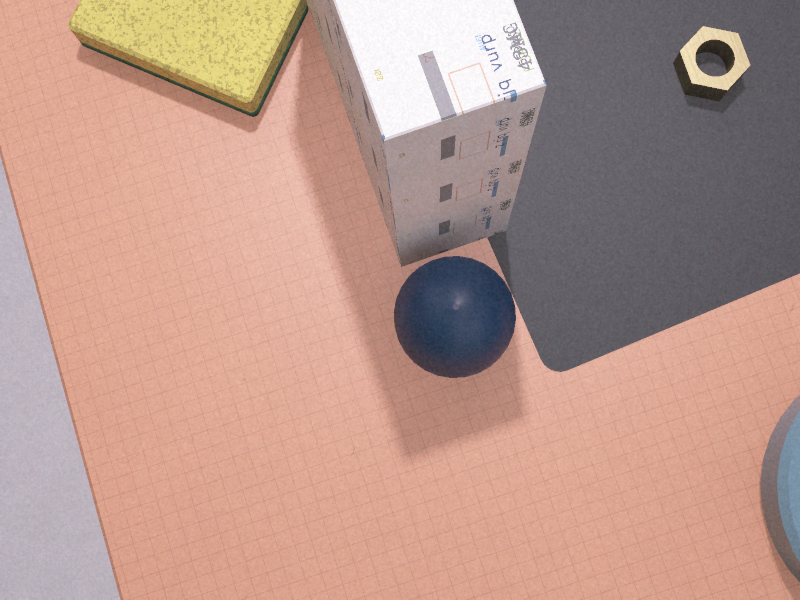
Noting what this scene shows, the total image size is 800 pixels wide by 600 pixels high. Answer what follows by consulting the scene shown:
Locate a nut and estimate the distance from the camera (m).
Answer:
(720,47), 0.587 m

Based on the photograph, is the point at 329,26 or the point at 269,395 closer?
the point at 329,26

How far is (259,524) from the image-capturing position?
56.1 cm

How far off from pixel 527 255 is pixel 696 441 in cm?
12.7

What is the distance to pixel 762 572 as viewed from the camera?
0.55 metres

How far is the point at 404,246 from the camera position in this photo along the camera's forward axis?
0.54 m

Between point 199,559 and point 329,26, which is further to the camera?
point 199,559

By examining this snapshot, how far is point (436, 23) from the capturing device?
38.0 centimetres

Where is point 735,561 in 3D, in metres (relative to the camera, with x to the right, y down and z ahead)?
(0.166, 0.130, 0.551)

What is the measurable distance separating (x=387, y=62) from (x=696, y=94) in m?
0.27

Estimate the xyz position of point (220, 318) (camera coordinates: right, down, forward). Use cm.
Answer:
(-9.4, 1.0, 58.0)

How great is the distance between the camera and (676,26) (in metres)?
0.60

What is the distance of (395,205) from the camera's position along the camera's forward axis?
45.8cm

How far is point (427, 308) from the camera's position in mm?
520

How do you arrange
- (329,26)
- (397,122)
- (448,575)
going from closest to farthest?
(397,122)
(329,26)
(448,575)

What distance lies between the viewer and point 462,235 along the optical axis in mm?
557

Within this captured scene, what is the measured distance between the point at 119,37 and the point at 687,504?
0.38 metres

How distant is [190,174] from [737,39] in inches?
11.66
